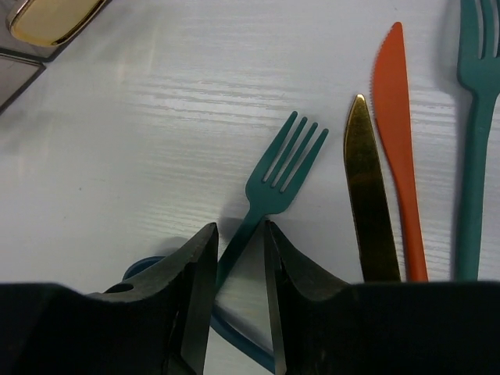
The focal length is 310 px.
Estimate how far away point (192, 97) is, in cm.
14.7
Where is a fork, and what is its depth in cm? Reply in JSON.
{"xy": [277, 169], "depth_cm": 14.4}
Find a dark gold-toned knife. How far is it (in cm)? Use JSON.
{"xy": [367, 194], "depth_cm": 13.8}
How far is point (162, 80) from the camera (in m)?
0.148
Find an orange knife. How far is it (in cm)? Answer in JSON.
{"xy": [398, 141], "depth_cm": 13.0}
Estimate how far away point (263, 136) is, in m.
0.144
